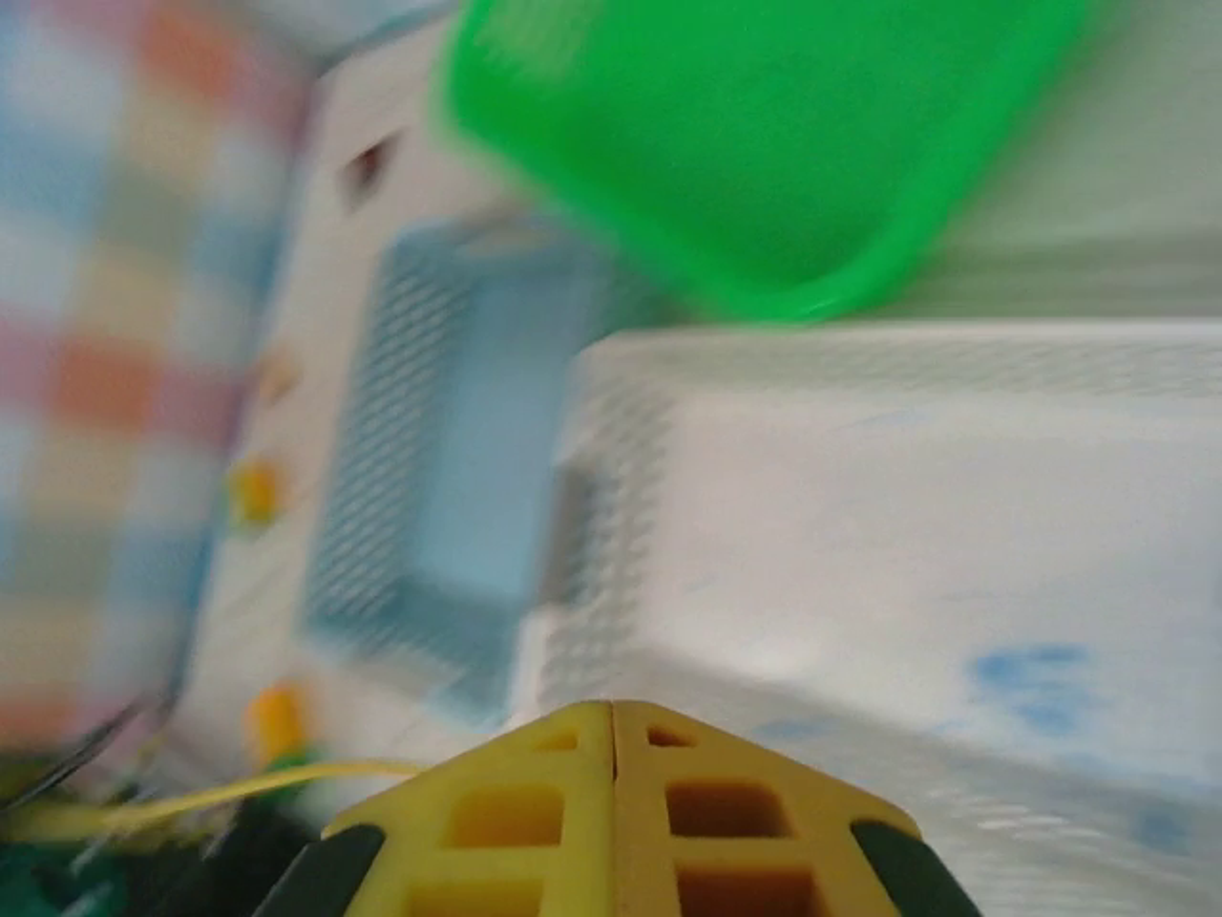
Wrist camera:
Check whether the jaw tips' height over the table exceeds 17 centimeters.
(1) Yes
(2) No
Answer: (1) Yes
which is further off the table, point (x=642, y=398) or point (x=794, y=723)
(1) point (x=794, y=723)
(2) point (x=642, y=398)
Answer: (2) point (x=642, y=398)
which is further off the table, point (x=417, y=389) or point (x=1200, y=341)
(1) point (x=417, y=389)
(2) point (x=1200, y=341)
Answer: (2) point (x=1200, y=341)
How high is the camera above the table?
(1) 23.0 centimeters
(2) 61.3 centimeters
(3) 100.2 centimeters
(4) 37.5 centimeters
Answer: (4) 37.5 centimeters
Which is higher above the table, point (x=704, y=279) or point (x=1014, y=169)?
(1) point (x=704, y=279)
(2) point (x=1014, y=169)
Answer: (1) point (x=704, y=279)
